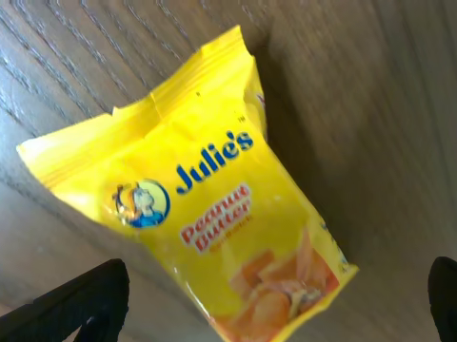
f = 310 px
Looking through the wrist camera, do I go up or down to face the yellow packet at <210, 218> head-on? up
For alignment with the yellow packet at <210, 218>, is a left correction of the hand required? yes
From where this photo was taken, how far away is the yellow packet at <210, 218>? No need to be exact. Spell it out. nine centimetres
